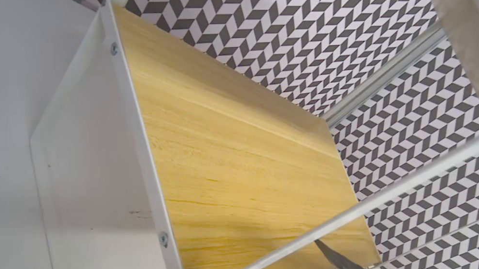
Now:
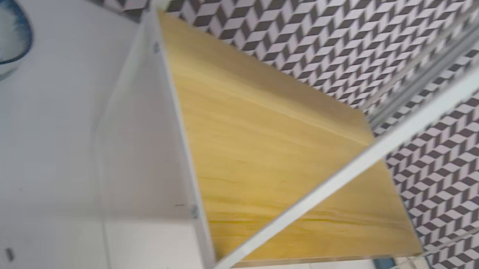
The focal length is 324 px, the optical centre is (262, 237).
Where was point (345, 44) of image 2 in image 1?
[304, 45]
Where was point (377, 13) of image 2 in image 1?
[337, 17]
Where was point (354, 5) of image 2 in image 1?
[314, 7]
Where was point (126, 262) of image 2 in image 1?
out of view
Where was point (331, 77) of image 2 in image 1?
[288, 76]
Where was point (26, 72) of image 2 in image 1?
out of view
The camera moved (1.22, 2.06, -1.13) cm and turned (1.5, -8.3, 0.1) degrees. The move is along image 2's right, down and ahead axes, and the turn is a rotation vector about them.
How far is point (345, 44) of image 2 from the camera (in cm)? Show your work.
In image 1: (304, 45)
Lens distortion: small, but non-square pixels can throw off triangulation
Estimated depth ≈ 66.9 cm
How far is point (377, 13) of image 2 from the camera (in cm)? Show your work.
In image 1: (337, 17)
Lens distortion: small, but non-square pixels can throw off triangulation
Estimated depth ≈ 62.6 cm
